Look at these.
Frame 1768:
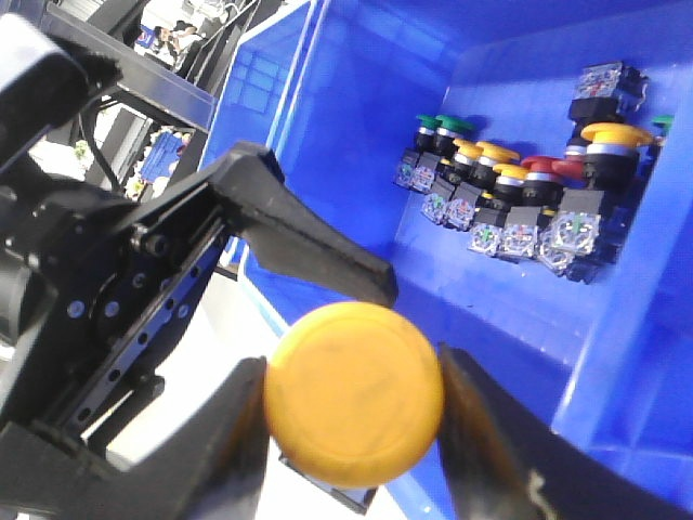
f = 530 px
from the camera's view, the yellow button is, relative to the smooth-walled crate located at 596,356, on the left.
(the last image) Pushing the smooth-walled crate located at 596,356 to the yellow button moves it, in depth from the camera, closer
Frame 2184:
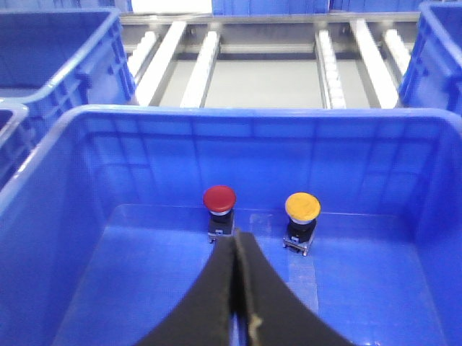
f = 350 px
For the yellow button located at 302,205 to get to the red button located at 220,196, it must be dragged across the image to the left.
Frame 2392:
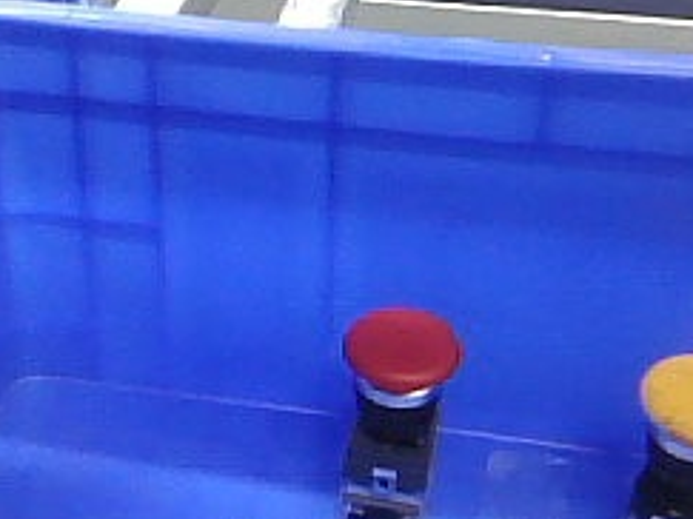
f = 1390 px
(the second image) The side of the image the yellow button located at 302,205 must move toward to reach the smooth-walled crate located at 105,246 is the left.
